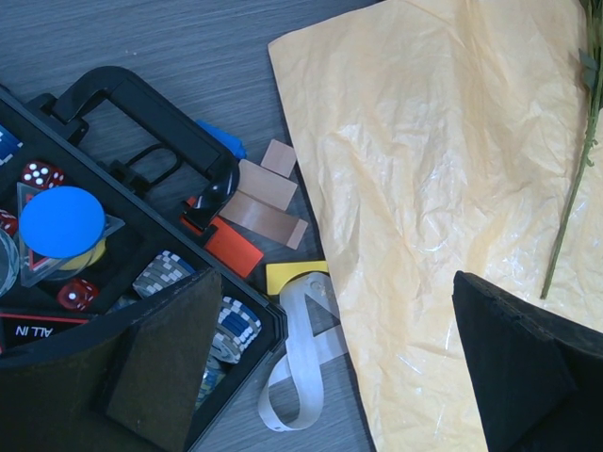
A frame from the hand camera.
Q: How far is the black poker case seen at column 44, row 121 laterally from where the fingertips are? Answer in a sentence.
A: For the fingers to line up with the black poker case seen at column 44, row 121, the hand should shift 0.204 m to the left.
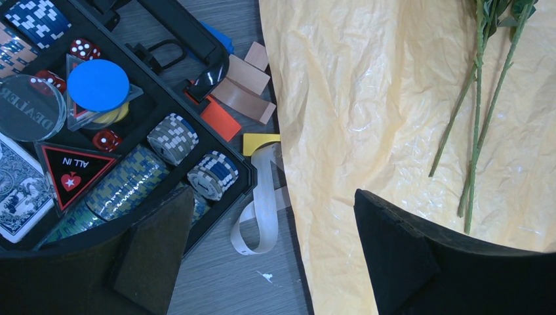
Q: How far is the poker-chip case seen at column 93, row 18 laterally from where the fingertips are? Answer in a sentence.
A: For the fingers to line up with the poker-chip case seen at column 93, row 18, the hand should shift 0.167 m to the left.
